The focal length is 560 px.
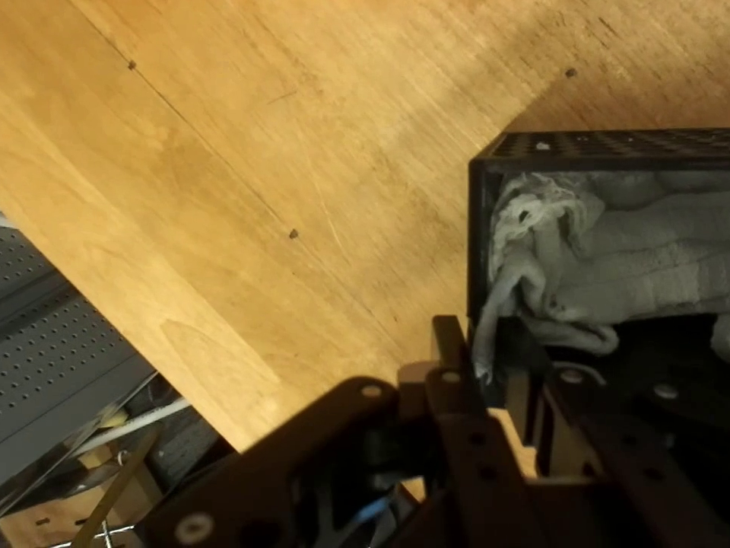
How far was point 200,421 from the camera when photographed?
1580 millimetres

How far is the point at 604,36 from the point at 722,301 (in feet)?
0.443

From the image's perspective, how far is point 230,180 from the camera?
1.091 feet

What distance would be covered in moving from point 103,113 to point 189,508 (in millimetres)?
318

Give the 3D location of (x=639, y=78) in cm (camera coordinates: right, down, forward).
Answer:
(12.7, -9.1, 25.6)

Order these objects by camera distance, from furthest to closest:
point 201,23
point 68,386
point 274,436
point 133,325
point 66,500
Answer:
point 66,500
point 68,386
point 133,325
point 201,23
point 274,436

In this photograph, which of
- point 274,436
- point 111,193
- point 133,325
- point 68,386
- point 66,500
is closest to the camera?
point 274,436

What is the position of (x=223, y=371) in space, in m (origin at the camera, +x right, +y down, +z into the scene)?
(-0.095, 0.065, 0.377)

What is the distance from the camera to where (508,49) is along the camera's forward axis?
268 millimetres

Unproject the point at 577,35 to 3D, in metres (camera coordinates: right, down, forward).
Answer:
(0.099, -0.111, 0.258)

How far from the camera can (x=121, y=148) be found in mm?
348

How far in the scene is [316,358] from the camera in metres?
0.352

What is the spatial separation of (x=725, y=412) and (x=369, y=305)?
0.230m

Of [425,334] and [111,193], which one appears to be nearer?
[425,334]

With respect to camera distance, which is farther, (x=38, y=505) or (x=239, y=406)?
(x=38, y=505)

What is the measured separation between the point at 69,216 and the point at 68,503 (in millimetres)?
1515

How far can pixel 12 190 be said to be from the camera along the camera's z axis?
382 mm

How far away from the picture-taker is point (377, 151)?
302 millimetres

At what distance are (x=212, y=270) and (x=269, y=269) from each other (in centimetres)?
4.0

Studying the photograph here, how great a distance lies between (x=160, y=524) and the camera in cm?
8.4

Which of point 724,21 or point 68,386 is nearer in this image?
point 724,21

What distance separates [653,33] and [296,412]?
24.1cm

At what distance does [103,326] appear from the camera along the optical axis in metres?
1.135
